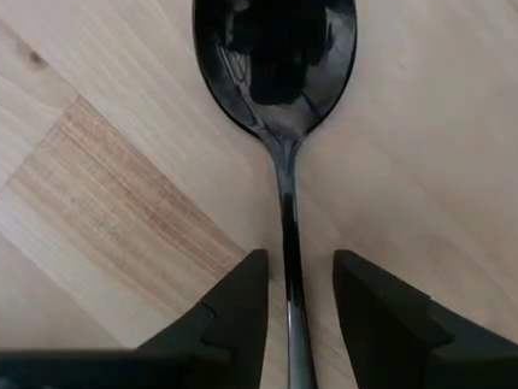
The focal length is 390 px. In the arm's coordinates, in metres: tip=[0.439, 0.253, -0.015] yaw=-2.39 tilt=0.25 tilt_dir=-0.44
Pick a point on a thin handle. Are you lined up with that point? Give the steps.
Thin handle: pixel (290, 241)
Going straight down, the gripper lands at: (311, 265)
Offset right in the image ≈ -0.005 m
Offset up in the image ≈ 0.008 m
Image right, in the arm's axes = (cos(yaw), sin(yaw)) = (cos(-2.39), sin(-2.39)) = (-0.731, -0.683)
Image up, in the arm's axes = (-sin(yaw), cos(yaw)) = (0.683, -0.731)
Move = offset right × image right + offset up × image up = -0.005 × (-0.731, -0.683) + 0.008 × (0.683, -0.731) = (0.009, -0.002) m
New position = tip + move = (0.439, 0.253) + (0.009, -0.002) = (0.448, 0.251) m
Length of the move = √(0.009² + (-0.002)²) = 0.009 m
Lined up (within 0.02 m)? 0.009 < 0.02, so yes
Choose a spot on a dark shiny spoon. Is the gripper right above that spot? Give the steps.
Dark shiny spoon: pixel (275, 53)
Going straight down, the gripper lands at: (311, 265)
Offset right in the image ≈ -0.009 m
Offset up in the image ≈ 0.055 m
Image right, in the arm's axes = (cos(yaw), sin(yaw)) = (cos(-2.39), sin(-2.39)) = (-0.731, -0.683)
Image up, in the arm's axes = (-sin(yaw), cos(yaw)) = (0.683, -0.731)
Move = offset right × image right + offset up × image up = -0.009 × (-0.731, -0.683) + 0.055 × (0.683, -0.731) = (0.044, -0.034) m
New position = tip + move = (0.439, 0.253) + (0.044, -0.034) = (0.483, 0.219) m
Length of the move = √(0.044² + (-0.034)²) = 0.056 m
Lined up (within 0.02 m)? 0.056 ≥ 0.02, so no
